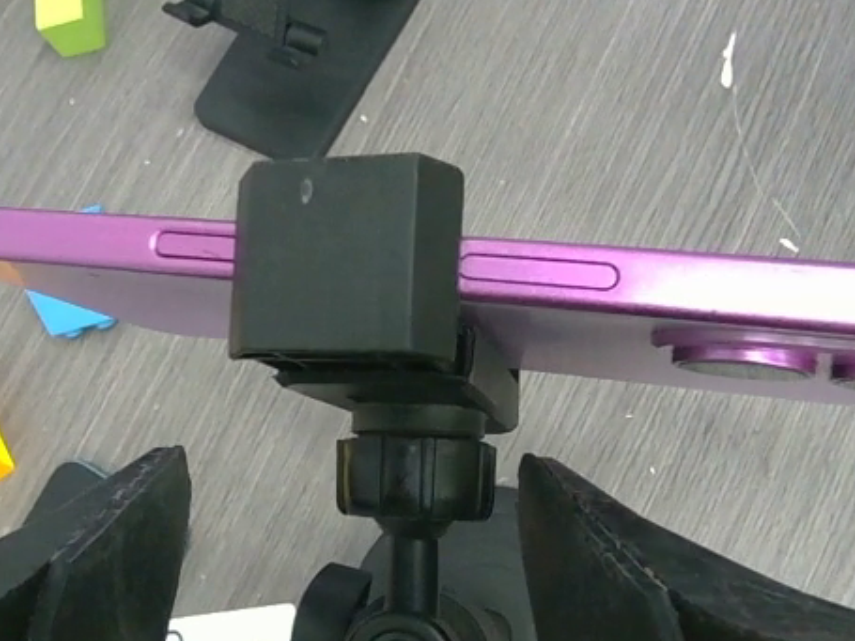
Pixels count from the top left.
> Does dragging the purple phone at 820,331 rightward take it away from the middle of the image?
yes
> Rotate the picture 90 degrees anticlockwise: which edge, top or bottom, is the purple phone at 820,331 now closer to?
top
